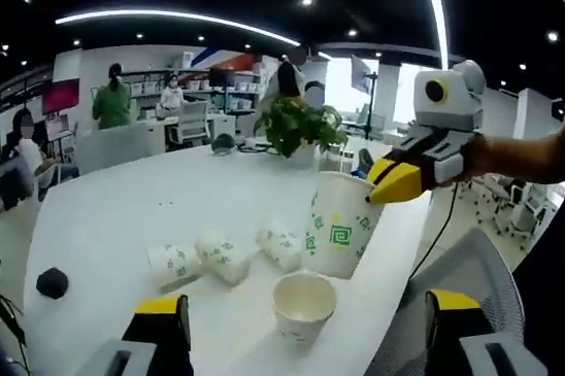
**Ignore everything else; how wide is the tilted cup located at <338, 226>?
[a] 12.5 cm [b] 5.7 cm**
b

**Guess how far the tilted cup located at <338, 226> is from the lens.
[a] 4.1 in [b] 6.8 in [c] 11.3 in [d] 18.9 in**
b

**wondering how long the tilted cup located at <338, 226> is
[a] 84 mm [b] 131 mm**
a

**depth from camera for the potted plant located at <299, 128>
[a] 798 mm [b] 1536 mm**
a

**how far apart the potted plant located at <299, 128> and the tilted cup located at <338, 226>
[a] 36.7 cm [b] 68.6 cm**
b

